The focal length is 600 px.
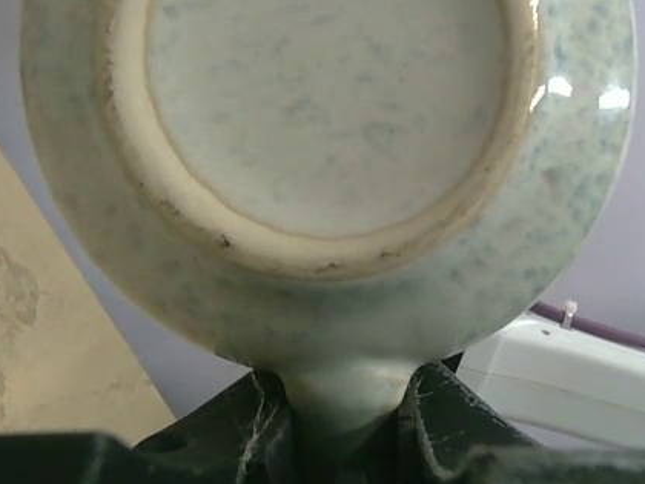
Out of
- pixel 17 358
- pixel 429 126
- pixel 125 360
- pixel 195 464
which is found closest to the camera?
pixel 195 464

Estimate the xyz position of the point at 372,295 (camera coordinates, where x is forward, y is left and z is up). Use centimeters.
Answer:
(8.1, -0.7, -0.7)

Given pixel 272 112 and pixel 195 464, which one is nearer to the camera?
pixel 195 464

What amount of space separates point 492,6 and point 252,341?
56 millimetres

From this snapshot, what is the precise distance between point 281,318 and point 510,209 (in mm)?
35

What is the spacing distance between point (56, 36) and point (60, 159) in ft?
0.051

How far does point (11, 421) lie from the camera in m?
0.411

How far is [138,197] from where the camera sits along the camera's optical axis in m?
0.079

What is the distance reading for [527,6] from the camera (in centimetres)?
7.1

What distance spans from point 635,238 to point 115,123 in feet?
2.100

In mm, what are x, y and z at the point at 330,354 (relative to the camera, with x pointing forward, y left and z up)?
(87, -1, -16)

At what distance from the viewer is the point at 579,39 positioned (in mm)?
75

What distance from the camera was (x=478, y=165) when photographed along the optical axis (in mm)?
74

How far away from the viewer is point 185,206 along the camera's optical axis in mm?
76

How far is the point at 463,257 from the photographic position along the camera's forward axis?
7.8cm

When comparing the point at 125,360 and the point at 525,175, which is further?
the point at 125,360

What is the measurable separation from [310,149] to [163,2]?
2.5 cm

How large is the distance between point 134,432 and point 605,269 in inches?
19.24

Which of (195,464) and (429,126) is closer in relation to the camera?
(195,464)

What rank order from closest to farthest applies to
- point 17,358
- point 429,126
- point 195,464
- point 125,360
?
point 195,464, point 429,126, point 17,358, point 125,360

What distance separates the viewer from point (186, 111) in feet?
0.249

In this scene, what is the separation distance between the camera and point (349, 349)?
0.284 feet

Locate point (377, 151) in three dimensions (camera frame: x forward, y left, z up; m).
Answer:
(0.075, -0.007, 0.011)
